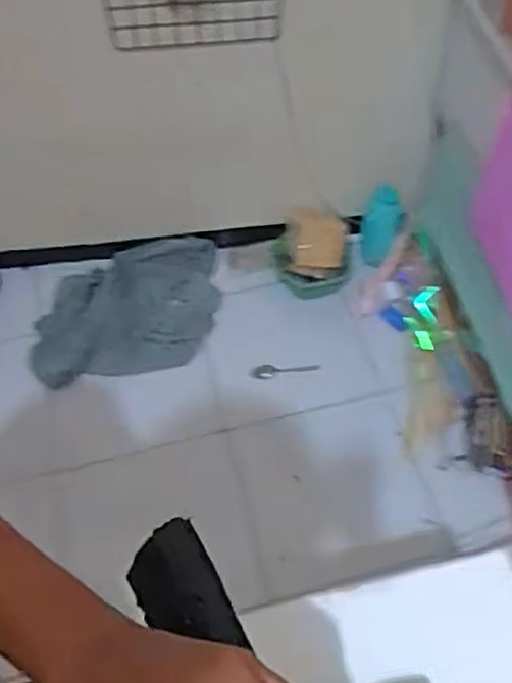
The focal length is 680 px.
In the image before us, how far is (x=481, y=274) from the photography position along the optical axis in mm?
1654

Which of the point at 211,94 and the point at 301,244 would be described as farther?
the point at 301,244

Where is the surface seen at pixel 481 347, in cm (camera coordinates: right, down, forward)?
(54.2, 1.3, 161.7)

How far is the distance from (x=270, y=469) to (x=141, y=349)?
0.434m

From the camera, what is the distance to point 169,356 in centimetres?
167.6

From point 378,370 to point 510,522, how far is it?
1.459 feet

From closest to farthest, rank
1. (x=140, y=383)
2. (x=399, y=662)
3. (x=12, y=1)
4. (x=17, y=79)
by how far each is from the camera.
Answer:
(x=399, y=662), (x=12, y=1), (x=17, y=79), (x=140, y=383)

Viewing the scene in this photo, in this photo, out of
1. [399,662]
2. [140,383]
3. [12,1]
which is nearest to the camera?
[399,662]

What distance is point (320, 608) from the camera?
2.330 ft

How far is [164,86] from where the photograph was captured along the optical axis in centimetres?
143.7

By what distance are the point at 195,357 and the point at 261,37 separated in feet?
2.462

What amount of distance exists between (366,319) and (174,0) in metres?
0.867

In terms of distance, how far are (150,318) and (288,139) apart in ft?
1.909

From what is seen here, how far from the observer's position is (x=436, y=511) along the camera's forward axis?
1.475 metres

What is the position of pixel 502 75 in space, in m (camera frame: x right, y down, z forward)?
(0.515, -0.555, 1.383)

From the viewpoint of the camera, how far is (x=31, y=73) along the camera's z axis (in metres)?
1.421

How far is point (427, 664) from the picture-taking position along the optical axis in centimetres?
69.2

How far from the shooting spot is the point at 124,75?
141.2 centimetres

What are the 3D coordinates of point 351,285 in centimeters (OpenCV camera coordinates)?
(24.7, -14.4, 174.8)

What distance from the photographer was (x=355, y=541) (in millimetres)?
1468

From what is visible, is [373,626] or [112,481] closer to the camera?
[373,626]

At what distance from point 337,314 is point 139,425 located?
56.3 centimetres

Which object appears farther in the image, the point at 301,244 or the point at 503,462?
the point at 301,244
